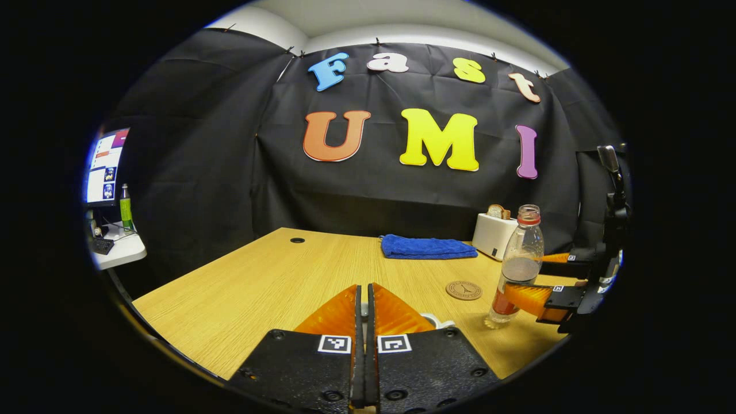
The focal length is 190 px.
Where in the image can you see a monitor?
[103, 167]

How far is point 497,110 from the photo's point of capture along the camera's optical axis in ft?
1.976

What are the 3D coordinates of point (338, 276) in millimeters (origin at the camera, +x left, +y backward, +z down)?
(67, -400, 173)

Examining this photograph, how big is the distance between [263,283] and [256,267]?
3.24 inches

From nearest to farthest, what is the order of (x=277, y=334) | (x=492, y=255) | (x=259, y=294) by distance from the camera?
(x=277, y=334) < (x=259, y=294) < (x=492, y=255)

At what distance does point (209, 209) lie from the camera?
0.579m

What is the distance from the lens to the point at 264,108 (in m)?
0.749

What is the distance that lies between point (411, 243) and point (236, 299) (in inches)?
21.49

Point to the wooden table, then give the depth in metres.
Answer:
[270, 282], 0.326 metres

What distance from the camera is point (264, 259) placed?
16.93 inches

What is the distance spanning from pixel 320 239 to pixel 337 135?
52.0cm

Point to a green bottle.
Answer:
[125,205]

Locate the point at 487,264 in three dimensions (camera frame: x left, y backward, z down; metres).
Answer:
(-0.389, -0.479, 0.195)

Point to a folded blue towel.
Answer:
[426,246]

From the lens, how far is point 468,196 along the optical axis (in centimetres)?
68.6

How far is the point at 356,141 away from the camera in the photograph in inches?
29.43

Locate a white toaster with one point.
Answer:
[493, 233]

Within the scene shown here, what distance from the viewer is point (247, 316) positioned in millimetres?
198

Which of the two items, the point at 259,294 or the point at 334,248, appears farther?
the point at 334,248

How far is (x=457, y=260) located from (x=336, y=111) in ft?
2.887

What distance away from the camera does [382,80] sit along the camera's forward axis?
70.6cm

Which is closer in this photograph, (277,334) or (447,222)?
(277,334)

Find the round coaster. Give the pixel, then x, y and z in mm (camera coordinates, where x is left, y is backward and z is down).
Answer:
(463, 290), at (-218, -340, 202)
